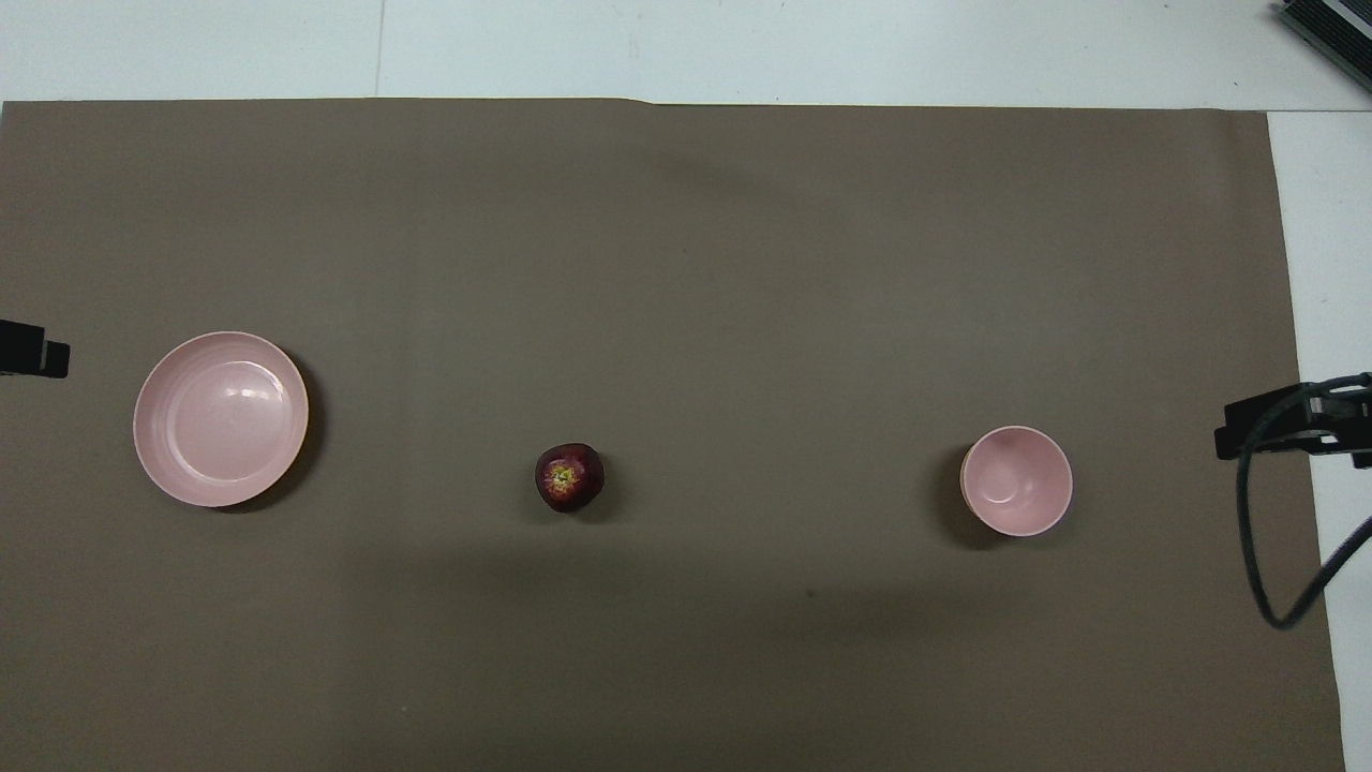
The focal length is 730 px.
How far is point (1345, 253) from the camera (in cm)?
90.7
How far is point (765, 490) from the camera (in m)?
0.86
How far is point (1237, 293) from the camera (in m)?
0.90
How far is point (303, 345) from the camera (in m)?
0.88
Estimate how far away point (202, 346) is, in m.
0.86
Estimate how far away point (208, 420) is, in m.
0.86
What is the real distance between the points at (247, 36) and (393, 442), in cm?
56.6
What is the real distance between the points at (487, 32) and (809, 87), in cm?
41.9
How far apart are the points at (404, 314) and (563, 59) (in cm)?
38.4
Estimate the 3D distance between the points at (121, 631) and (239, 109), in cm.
63.5
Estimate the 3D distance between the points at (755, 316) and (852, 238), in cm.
15.8
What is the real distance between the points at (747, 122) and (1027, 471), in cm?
54.3
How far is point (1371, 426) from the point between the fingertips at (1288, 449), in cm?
10.9
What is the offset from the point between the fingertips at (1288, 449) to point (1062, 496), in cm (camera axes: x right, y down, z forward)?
1.0, 8.1, 32.0
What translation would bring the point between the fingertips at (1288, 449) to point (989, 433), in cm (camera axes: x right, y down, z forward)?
-6.0, 1.2, 35.0
